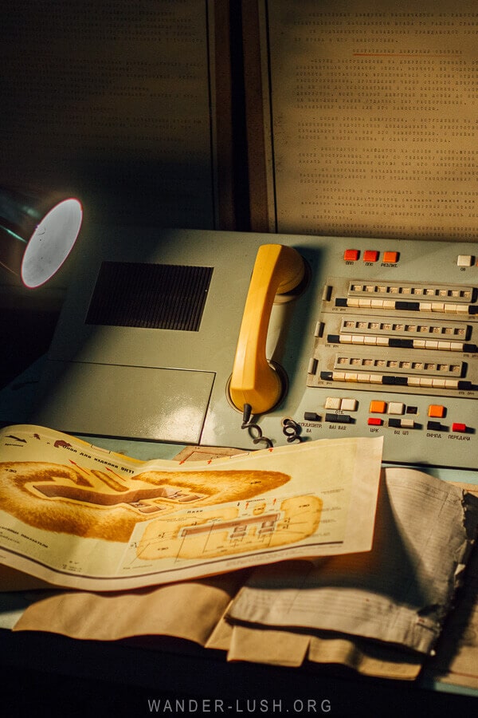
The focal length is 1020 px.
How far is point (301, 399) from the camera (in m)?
1.197
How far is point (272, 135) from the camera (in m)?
1.332
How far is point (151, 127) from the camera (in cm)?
137.6
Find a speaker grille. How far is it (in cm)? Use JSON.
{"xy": [150, 295], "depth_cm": 132.6}
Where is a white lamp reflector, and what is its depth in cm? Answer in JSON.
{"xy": [51, 242], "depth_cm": 120.0}
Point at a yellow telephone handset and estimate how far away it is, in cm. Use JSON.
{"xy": [256, 327], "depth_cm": 119.2}
